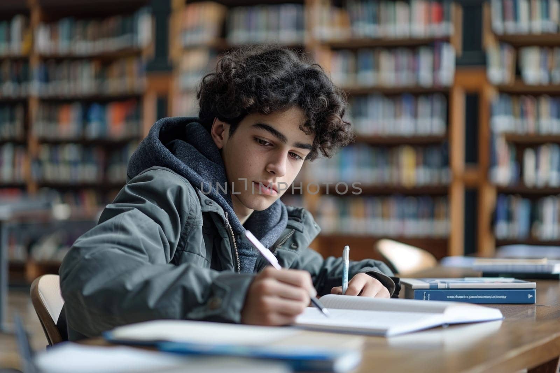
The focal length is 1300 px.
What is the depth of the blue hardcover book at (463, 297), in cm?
345.3
